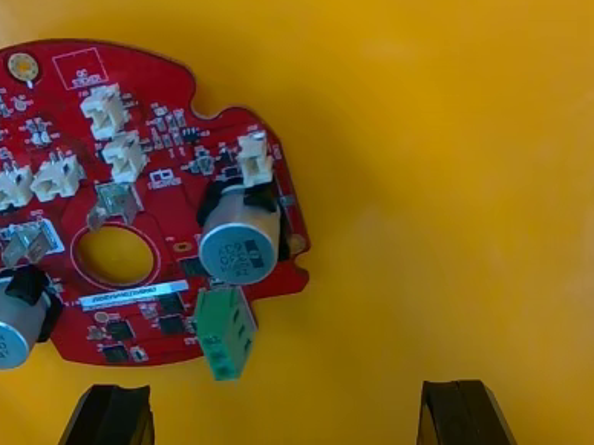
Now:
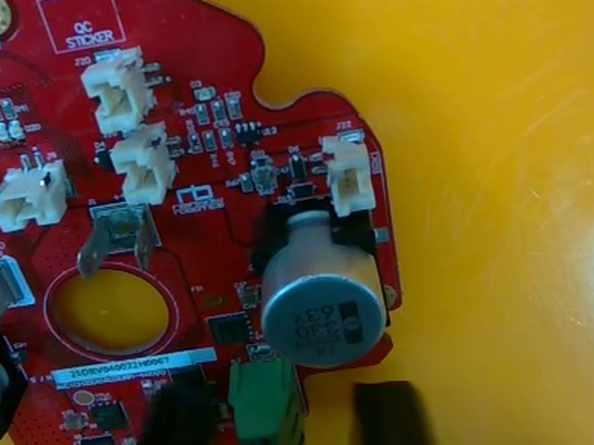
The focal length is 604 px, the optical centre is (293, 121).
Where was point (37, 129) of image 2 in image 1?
[58, 136]
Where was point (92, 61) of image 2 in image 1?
[89, 94]
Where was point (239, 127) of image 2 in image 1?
[185, 131]
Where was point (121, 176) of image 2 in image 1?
[110, 165]
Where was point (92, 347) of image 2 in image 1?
[104, 281]
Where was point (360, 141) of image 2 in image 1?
[263, 138]
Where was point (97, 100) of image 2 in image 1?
[91, 119]
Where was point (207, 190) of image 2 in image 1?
[169, 172]
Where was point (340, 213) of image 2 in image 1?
[247, 185]
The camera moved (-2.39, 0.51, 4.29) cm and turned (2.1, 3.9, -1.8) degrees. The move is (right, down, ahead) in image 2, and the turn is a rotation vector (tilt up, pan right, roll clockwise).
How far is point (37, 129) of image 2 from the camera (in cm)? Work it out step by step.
Match in image 1: (58, 136)
Lens distortion: small
Without the rotation = (58, 136) rotated by (-2.1, -3.9, 1.8) degrees = (8, 151)
Disparity in x = 8 - 37 = -29 px
Pixels from centre = 8 - 293 = -285 px
Depth = (focal length * move right - pixels from centre * move ahead) / disparity = (604 * (-2.39) - (-285) * 4.29) / (-29) = (-1443.56 - (-1222.65)) / (-29) = -220.91 / (-29) = 7.6 cm
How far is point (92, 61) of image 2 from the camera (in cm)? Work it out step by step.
Match in image 1: (89, 94)
Lens distortion: small
Without the rotation = (89, 94) rotated by (-2.1, -3.9, 1.8) degrees = (43, 109)
Disparity in x = 43 - 92 = -49 px
Pixels from centre = 43 - 293 = -250 px
Depth = (focal length * move right - pixels from centre * move ahead) / disparity = (604 * (-2.39) - (-250) * 4.29) / (-49) = (-1443.56 - (-1072.5)) / (-49) = -371.06 / (-49) = 7.6 cm
